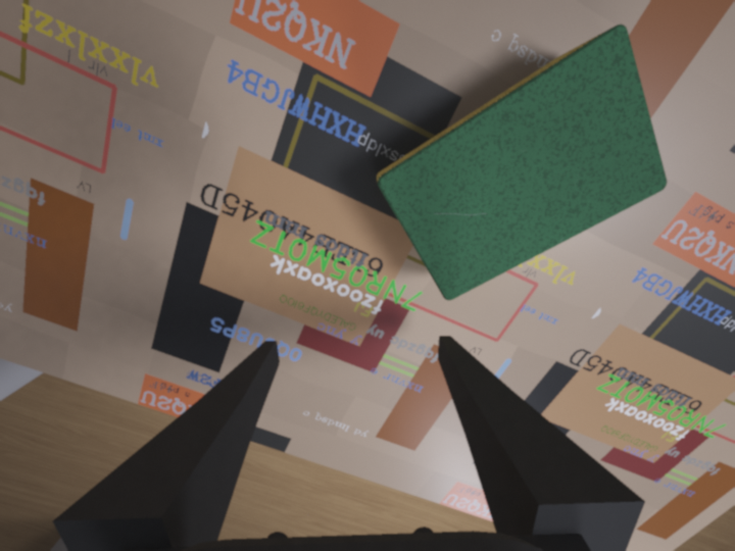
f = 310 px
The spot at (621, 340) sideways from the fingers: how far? Right by 18.4 centimeters
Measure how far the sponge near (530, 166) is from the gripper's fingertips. 12.7 centimeters
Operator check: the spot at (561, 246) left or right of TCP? Right
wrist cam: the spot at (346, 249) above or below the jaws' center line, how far Up by 5.1 centimeters
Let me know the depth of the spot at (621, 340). 21.5 centimeters
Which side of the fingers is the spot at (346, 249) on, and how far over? Left by 0.7 centimeters
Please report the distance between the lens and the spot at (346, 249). 19.4 centimeters
